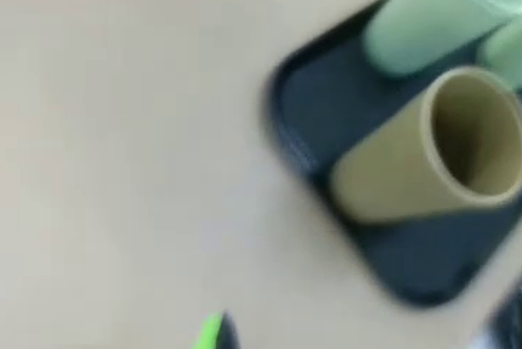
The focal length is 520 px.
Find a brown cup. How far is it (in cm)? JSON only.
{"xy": [454, 151], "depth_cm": 39.6}
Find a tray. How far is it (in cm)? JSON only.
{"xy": [330, 99], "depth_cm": 46.3}
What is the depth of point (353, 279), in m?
0.428
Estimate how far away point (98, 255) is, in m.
0.347
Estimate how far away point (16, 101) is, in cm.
34.9
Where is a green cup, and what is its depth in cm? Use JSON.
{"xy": [416, 20], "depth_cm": 42.2}
